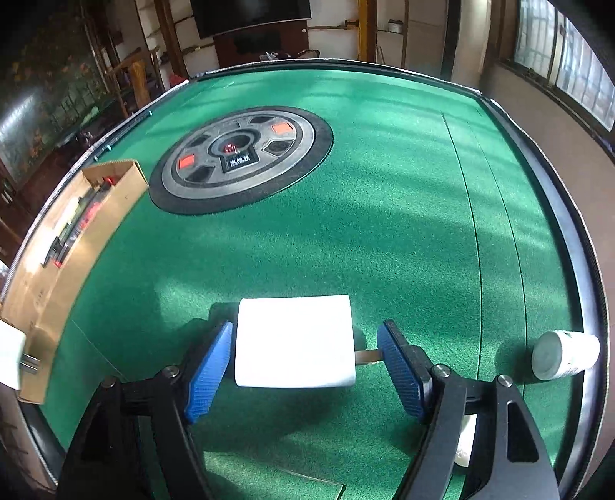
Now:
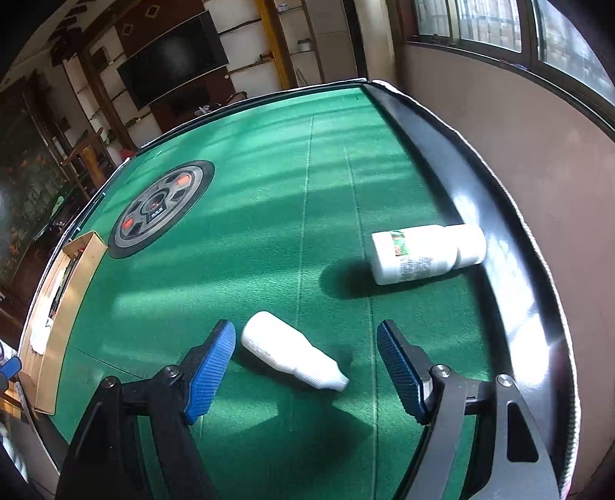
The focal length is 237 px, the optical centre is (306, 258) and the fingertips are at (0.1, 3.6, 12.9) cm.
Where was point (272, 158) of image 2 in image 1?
[415, 152]
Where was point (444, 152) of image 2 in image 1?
[572, 235]
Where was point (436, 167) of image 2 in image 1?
[571, 252]
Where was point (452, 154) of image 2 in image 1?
[577, 240]
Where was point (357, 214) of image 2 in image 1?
[518, 282]
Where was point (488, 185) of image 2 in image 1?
[595, 290]
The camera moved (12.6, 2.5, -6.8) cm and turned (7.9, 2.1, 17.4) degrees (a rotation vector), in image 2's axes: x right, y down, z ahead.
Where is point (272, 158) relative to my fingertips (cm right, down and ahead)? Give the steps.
Same point in image 1: (415, 152)
Lens distortion: too large to triangulate
Estimated depth ≈ 30.8 cm
Right of the camera ≈ -4.8 cm
Down from the camera ≈ -14.1 cm
Offset = (right, down, depth) - fingertips = (-4.8, -14.1, 30.8) - (0.1, 3.6, 12.9) = (-4.9, -17.7, 17.9) cm
Between the fingers? no
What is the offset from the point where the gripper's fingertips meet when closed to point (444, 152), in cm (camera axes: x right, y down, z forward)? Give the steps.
Same point in image 1: (572, 235)
Lens distortion: too large to triangulate
Estimated depth ≈ 22.7 cm
Right of the camera ≈ 16.6 cm
Down from the camera ≈ -12.8 cm
Offset = (right, down, depth) - fingertips = (16.6, -12.8, 22.7) - (0.1, 3.6, 12.9) = (16.5, -16.4, 9.8) cm
Between the fingers? no
